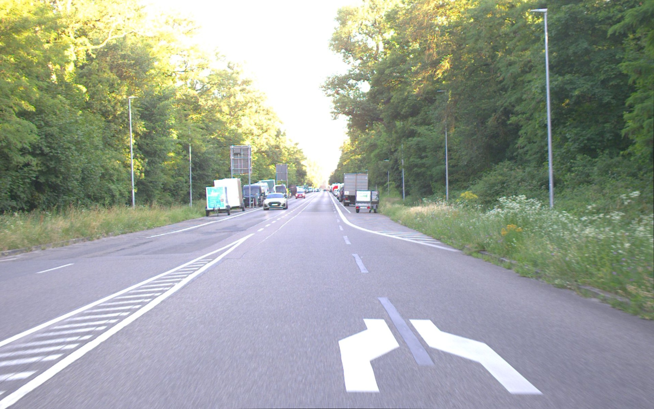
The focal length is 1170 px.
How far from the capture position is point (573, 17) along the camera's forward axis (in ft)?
162

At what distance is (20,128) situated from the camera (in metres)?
53.0

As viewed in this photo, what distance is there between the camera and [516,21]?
68.6m

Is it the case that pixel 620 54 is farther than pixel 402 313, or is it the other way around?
pixel 620 54

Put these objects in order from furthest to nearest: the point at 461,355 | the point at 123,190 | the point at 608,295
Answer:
1. the point at 123,190
2. the point at 608,295
3. the point at 461,355

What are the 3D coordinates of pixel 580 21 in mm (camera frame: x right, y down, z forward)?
(10940, -7597, 49930)

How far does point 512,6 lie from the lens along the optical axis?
68012 millimetres

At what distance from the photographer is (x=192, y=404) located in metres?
8.69

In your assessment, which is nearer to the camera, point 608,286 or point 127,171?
point 608,286

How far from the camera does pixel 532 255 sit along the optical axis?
2537 cm

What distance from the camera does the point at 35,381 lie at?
9.65 meters

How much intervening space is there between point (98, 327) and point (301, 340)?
2566mm

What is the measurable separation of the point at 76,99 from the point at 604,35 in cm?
3056

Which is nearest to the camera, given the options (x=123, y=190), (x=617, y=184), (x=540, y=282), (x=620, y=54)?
(x=540, y=282)

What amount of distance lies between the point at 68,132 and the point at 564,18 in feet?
76.1

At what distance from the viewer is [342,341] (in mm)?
12311

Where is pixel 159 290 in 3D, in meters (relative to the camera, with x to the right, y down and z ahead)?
(-2.66, 1.45, 18.80)

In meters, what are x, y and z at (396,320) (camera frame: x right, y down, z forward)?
(0.89, 1.48, 14.50)

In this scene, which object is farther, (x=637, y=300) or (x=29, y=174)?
(x=29, y=174)

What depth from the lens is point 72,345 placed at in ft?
39.3

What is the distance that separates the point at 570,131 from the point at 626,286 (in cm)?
3423

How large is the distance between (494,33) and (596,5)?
1996cm

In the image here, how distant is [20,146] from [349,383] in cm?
4580
